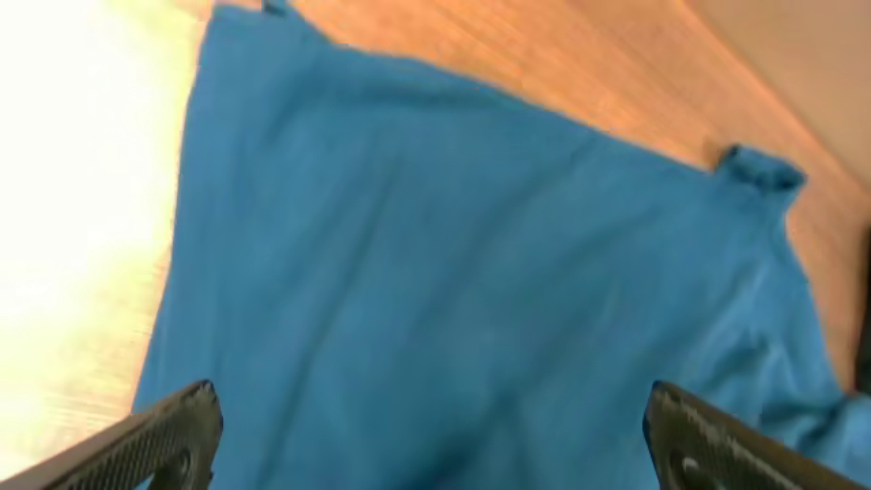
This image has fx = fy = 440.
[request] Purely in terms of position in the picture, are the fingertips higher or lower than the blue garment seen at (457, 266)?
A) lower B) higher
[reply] A
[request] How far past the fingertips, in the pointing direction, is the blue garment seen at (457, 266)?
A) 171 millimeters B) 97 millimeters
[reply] A
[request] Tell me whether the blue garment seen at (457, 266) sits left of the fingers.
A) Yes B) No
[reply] B
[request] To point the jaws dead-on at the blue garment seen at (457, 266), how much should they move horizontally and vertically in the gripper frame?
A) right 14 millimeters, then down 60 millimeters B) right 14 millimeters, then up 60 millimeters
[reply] A
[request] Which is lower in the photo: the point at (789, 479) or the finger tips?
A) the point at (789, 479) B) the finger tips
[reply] A
